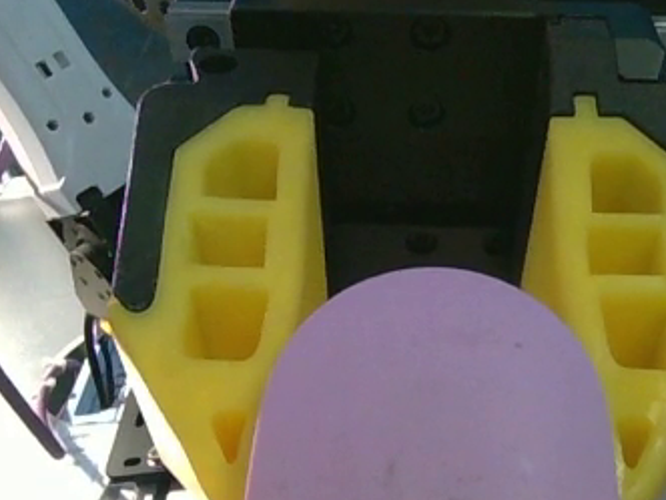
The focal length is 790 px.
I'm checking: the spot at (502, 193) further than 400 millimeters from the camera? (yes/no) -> No
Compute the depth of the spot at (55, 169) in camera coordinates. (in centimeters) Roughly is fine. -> 42 centimeters
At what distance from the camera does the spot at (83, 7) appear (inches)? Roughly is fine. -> 28 inches
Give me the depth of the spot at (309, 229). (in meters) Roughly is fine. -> 0.11 meters
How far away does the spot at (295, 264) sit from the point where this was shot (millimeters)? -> 107 millimeters
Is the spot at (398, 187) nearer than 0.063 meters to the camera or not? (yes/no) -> No
